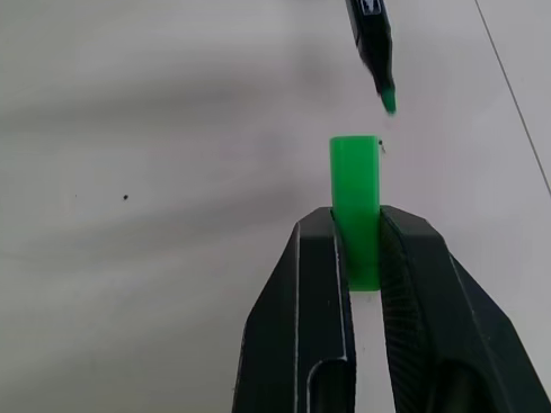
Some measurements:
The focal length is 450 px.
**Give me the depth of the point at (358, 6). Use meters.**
0.143 m.

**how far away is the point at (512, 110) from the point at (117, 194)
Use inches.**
8.0 in.

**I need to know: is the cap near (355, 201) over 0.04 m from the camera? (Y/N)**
Y.

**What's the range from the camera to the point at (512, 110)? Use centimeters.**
23.1 cm.

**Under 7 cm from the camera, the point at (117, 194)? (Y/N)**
N.

